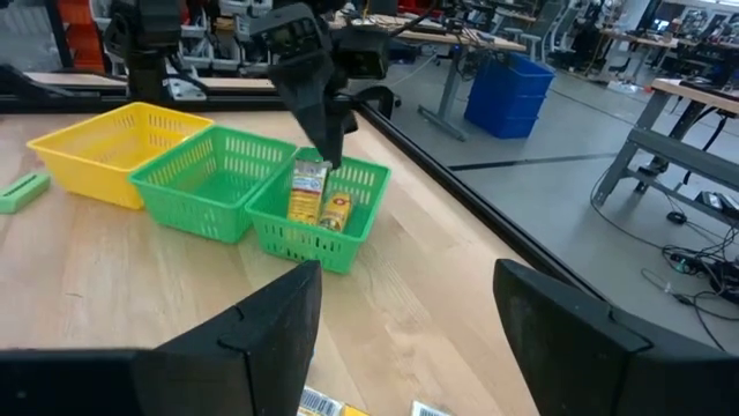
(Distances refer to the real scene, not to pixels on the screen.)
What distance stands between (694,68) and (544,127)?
1.385 m

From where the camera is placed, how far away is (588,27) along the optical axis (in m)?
4.714

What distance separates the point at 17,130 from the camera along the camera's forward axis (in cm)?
48.8

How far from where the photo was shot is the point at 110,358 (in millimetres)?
35

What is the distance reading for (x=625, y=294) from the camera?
5.807 feet

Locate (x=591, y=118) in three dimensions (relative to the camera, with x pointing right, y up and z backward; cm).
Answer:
(252.4, 106.4, -426.6)

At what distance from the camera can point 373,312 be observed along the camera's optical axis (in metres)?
0.334

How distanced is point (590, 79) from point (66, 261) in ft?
20.336

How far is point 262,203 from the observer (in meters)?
0.364

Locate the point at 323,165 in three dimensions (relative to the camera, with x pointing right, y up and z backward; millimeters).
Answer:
(-48, 45, -375)

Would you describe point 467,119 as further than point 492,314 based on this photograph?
Yes

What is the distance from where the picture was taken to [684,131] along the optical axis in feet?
8.000

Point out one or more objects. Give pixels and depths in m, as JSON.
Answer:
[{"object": "green-and-yellow compartment tray", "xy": [198, 173], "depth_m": 0.441}]

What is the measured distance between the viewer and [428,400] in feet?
0.899

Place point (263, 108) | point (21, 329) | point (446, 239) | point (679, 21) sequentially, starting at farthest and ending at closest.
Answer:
point (679, 21) > point (263, 108) > point (446, 239) > point (21, 329)

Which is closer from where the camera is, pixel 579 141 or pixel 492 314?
pixel 492 314

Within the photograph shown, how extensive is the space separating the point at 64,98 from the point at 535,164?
2.941 m

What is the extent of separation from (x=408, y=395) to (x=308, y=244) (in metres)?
0.153
